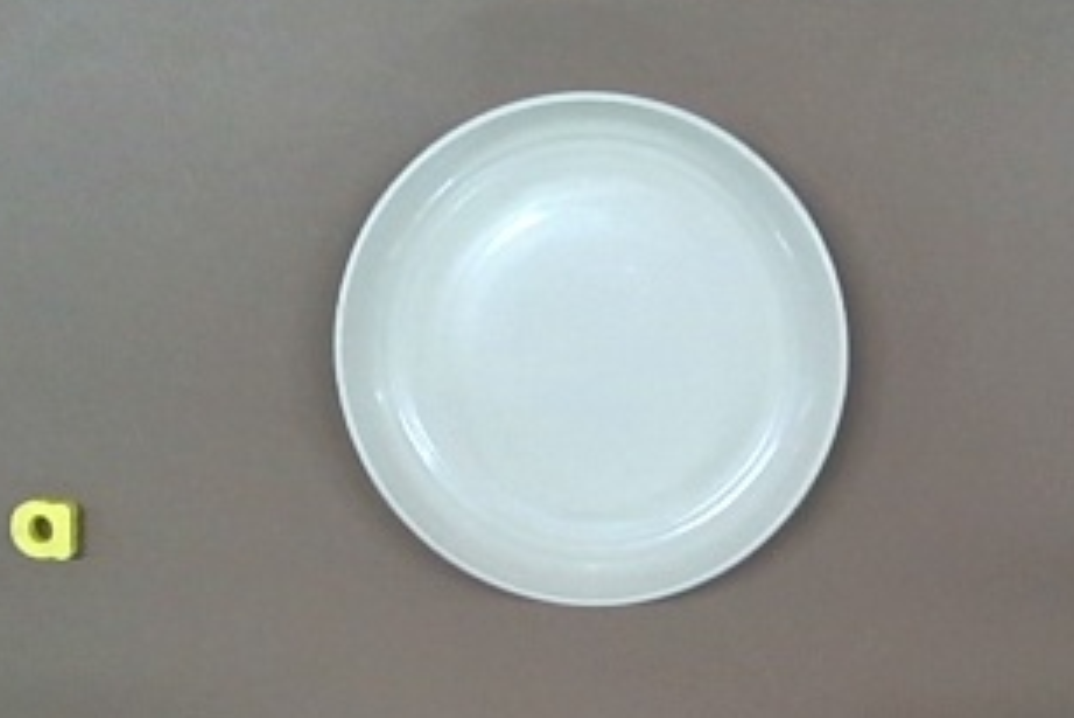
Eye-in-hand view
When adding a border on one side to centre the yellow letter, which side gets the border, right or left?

left

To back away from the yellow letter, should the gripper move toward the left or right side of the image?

right

